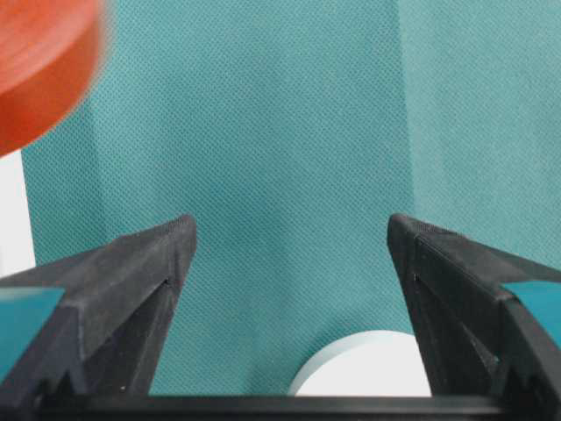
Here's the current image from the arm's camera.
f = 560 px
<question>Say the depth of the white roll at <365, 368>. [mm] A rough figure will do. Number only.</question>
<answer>192</answer>
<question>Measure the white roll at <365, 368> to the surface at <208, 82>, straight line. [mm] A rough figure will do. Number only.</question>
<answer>117</answer>
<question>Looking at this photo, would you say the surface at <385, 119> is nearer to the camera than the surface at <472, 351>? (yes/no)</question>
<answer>No</answer>
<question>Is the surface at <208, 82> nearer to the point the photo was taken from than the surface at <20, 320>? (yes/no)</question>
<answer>No</answer>
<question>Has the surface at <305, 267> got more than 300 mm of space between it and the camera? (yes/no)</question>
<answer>No</answer>
